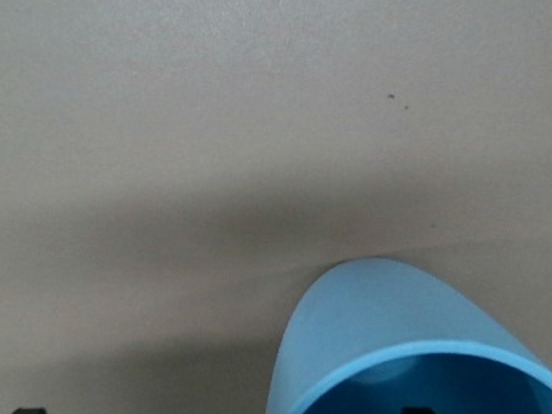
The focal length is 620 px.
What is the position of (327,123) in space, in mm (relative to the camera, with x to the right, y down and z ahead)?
(17, -28, 206)

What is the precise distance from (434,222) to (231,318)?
3.10 inches

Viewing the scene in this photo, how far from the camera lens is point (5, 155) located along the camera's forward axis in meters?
0.21

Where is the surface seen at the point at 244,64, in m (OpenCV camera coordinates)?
(-0.011, -0.047, 0.201)

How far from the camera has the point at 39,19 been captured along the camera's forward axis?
0.20 m

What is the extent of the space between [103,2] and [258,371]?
13.9 cm

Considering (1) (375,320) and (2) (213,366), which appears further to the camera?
(2) (213,366)

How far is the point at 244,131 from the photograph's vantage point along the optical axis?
206mm

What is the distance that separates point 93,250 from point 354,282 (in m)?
0.09

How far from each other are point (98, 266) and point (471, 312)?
125 mm

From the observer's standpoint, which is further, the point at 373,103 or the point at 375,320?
the point at 373,103

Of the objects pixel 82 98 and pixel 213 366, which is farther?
pixel 213 366

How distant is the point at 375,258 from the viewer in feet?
0.72

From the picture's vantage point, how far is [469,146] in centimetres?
20.8

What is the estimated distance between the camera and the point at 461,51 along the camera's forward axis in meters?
0.20

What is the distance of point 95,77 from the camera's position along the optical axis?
201mm

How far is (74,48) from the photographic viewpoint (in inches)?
7.83

